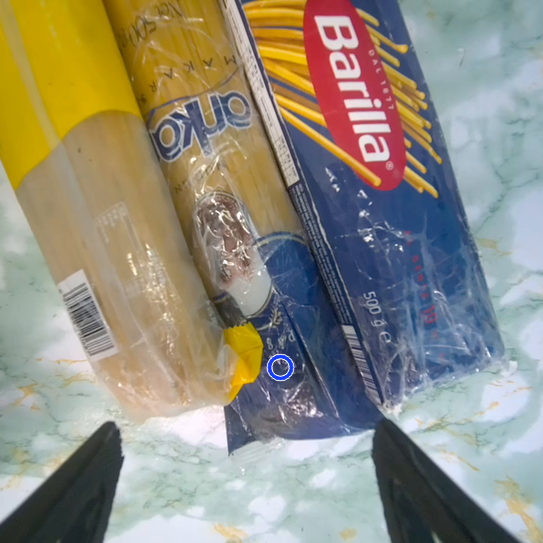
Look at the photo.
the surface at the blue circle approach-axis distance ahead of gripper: 4.0 cm
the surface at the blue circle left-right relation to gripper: right
